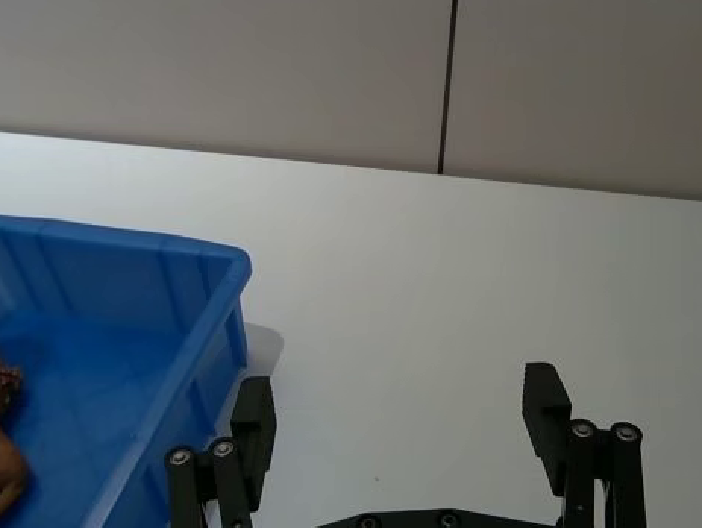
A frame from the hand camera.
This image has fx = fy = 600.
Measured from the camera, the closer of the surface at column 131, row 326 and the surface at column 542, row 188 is the surface at column 131, row 326.
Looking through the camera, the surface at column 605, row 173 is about 19 inches away.
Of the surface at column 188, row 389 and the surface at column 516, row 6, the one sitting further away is the surface at column 516, row 6.
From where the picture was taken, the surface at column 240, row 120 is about 20 inches away.
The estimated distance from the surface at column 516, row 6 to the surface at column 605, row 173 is 6 inches.
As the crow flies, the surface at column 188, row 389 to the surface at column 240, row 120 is 12 inches.
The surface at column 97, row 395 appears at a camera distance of 13 inches.
